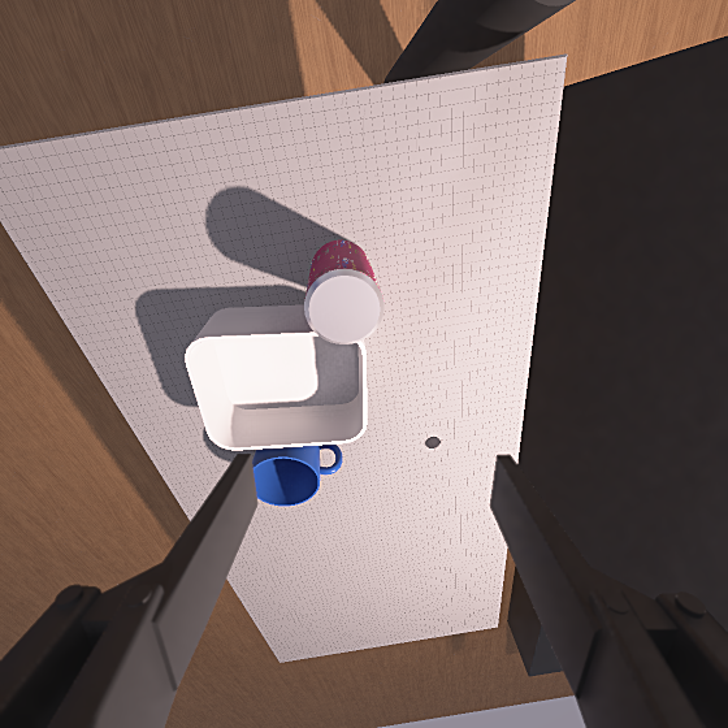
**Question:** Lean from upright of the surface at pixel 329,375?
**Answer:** 90°.

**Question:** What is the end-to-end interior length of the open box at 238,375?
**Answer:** 17.2 centimetres.

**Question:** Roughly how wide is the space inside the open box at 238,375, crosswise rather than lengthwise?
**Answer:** 13.9 centimetres.

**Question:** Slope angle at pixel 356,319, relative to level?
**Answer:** 0°.

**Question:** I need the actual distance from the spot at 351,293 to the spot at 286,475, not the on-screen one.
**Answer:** 32.5 centimetres.

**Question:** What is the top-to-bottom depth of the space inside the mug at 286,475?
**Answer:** 7.7 centimetres.

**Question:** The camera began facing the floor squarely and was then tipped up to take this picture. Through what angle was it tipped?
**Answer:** 31°.

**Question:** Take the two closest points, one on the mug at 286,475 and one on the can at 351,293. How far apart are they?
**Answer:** 17.9 centimetres.

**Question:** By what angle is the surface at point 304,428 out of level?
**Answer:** 90°.

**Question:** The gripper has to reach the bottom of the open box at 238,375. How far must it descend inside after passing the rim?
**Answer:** 7.2 centimetres.

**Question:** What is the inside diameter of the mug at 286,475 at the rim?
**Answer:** 8.4 centimetres.

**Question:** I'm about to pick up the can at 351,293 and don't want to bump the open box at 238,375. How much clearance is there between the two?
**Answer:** 0.7 centimetres.

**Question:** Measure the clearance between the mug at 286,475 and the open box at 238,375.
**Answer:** 1.1 centimetres.

